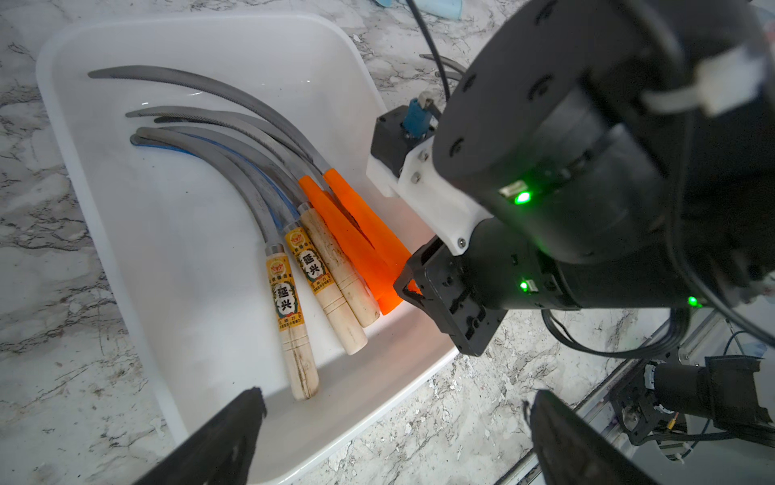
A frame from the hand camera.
Where's the orange-handled sickle at (369, 265) relative to the claw, left or right?
Left
is the white tray at (173, 229) left of the jaws
Yes
gripper pushed 0.3 meters where it points... still short of the white tray at (173, 229)?
No
